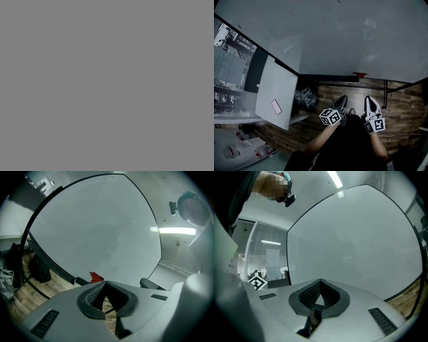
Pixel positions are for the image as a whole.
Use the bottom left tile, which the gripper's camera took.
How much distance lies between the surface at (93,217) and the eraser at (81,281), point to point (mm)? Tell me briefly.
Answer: The Euclidean distance from the surface at (93,217) to the eraser at (81,281) measures 326 mm.
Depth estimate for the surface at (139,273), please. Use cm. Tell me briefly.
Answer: The surface at (139,273) lies at roughly 42.1 cm from the camera.
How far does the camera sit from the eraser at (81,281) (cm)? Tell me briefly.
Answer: From the lens, the eraser at (81,281) is about 24.0 cm away.
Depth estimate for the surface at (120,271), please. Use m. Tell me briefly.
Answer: The surface at (120,271) lies at roughly 0.327 m from the camera.
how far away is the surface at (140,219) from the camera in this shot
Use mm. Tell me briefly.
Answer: The surface at (140,219) lies at roughly 261 mm from the camera.
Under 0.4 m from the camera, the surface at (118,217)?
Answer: yes
